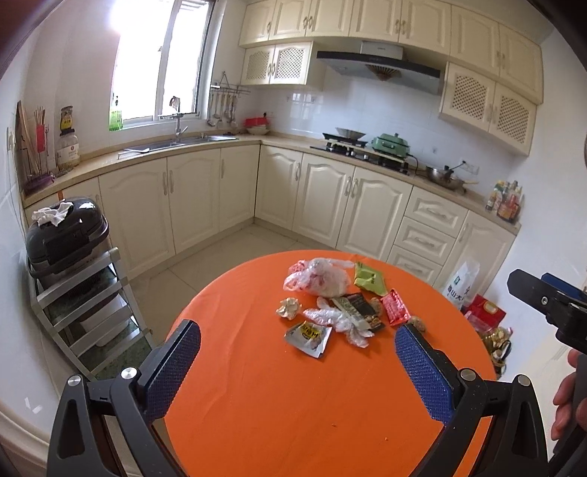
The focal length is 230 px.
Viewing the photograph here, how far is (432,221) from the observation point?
4.903ft

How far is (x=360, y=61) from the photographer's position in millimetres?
1342

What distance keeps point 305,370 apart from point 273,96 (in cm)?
275.1

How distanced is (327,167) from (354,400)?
174.0 cm

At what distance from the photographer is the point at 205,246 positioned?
71.45 inches

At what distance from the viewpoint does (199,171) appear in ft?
5.07

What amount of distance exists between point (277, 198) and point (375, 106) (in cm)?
129.7

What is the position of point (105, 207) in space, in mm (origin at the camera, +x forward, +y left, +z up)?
(1000, 1058, 199)

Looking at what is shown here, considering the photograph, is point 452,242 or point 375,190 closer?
point 452,242

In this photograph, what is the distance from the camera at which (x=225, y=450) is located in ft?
0.51

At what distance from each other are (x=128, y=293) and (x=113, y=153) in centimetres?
120.2

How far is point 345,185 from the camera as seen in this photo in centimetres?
176.2

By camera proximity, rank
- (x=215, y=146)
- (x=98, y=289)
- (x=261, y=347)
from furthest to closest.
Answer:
(x=215, y=146)
(x=98, y=289)
(x=261, y=347)

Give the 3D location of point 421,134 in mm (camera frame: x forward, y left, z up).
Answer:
(1751, -1145, 967)

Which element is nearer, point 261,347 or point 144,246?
point 261,347

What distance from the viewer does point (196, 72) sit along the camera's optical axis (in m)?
1.74

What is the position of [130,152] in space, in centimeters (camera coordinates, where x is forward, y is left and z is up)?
(119.7, 107.2, 59.1)

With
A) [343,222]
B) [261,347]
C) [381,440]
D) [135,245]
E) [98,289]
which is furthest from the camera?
[343,222]

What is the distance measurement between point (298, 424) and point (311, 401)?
0.111ft

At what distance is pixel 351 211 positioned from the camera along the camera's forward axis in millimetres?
1822

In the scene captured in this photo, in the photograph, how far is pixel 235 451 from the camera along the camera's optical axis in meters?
0.16

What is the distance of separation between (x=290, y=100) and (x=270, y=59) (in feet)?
1.74

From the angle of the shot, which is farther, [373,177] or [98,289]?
[373,177]
